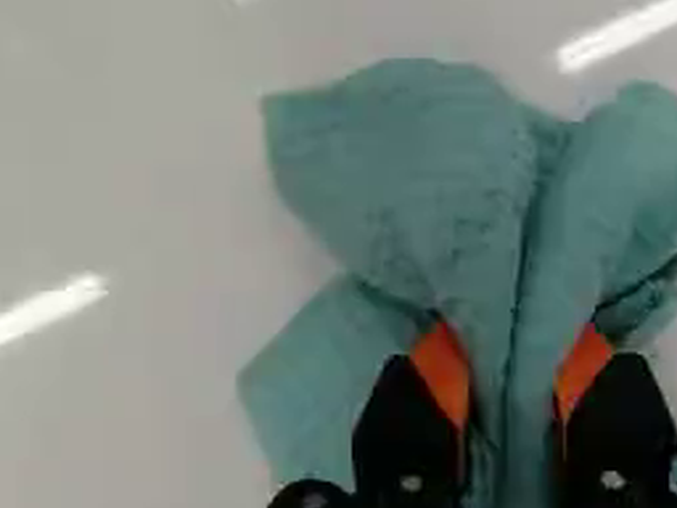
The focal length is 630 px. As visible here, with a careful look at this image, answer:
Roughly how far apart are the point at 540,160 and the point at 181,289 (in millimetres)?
142

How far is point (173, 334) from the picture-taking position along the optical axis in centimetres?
23.9

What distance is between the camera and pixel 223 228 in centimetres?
24.3

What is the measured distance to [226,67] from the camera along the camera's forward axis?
0.841ft

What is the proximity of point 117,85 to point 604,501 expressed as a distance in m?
0.228

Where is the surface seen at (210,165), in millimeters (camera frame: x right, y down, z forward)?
(-44, -32, 249)

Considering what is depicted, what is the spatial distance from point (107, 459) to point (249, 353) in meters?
0.055

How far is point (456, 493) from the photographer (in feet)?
0.417

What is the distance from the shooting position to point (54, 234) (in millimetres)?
258

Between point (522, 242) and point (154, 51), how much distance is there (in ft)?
0.592

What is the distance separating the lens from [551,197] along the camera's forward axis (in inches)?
5.59

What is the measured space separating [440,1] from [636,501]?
0.194 metres

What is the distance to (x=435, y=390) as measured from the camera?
13.3 cm

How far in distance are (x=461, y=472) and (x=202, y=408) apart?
0.122 meters

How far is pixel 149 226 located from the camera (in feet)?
0.820

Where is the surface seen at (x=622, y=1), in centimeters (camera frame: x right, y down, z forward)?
(10.6, -9.7, 22.1)

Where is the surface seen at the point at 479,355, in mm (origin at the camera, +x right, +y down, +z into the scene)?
(30, 22, 135)

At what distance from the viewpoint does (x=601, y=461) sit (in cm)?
12.2
